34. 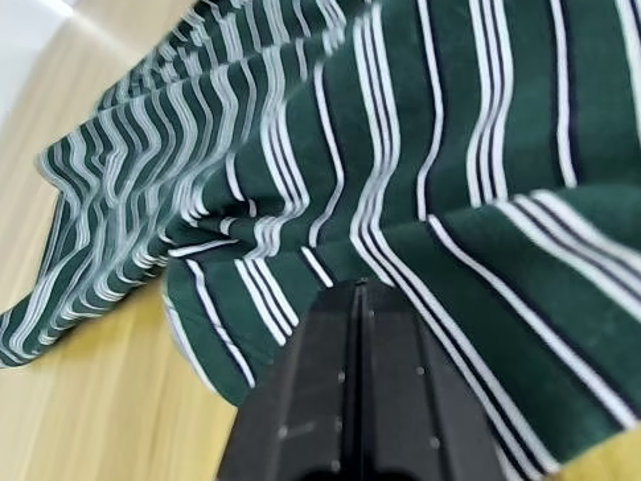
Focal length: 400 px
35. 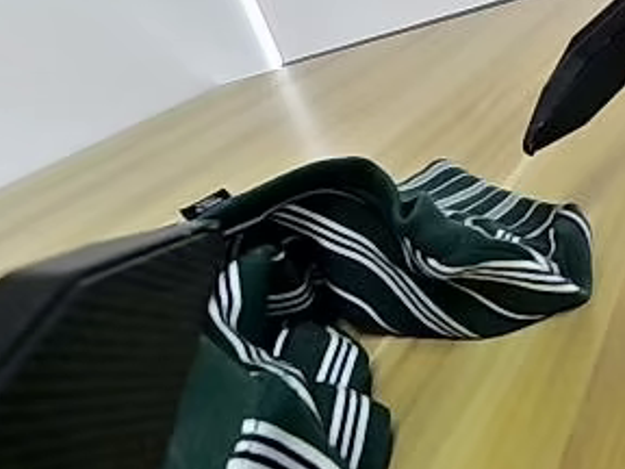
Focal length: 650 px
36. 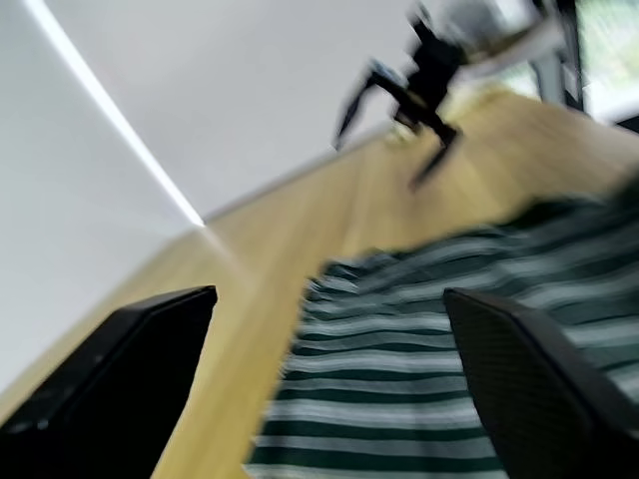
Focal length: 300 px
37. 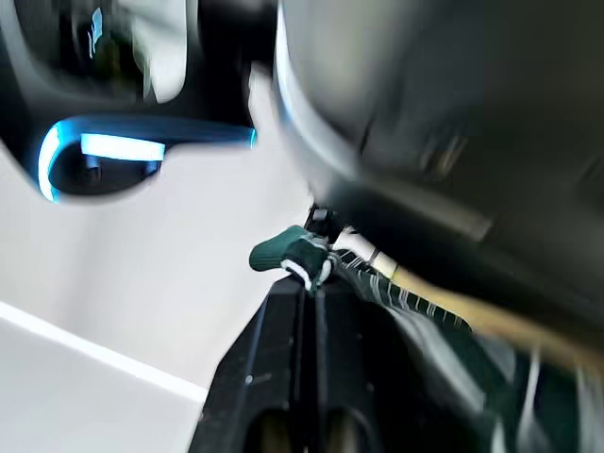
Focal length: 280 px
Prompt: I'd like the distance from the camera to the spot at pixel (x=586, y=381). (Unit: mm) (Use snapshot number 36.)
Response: 51 mm

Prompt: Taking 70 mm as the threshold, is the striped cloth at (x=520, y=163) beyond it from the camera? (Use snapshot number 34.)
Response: yes

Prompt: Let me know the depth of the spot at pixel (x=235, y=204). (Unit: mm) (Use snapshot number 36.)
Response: 960 mm

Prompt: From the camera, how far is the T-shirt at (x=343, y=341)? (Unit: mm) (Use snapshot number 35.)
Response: 219 mm

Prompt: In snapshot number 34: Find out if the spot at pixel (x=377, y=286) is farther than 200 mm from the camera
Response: no

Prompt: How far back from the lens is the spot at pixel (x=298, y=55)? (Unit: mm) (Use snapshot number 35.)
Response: 1012 mm

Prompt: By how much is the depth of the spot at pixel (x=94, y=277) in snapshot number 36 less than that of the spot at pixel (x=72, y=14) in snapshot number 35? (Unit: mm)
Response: 159 mm

